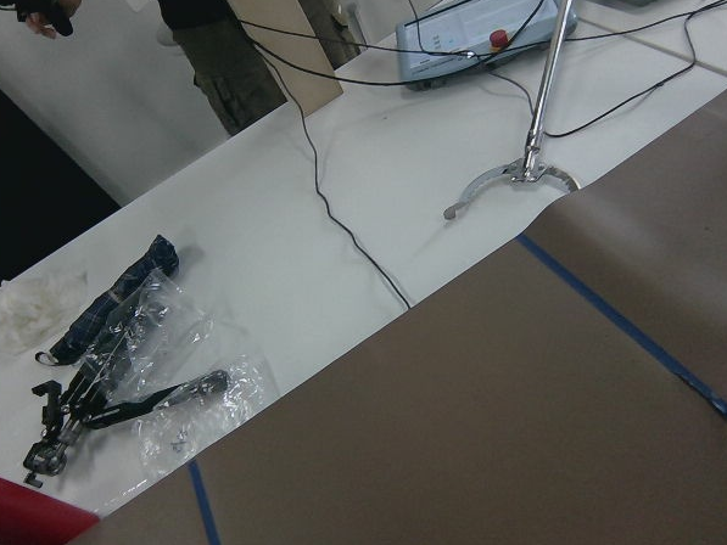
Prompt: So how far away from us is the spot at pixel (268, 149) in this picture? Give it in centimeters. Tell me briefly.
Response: The camera is separated from the spot at pixel (268, 149) by 104.4 centimeters.

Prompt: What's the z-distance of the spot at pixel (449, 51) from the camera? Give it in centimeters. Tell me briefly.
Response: The spot at pixel (449, 51) has a depth from the camera of 95.4 centimeters.

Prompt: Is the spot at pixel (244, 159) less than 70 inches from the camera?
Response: Yes.

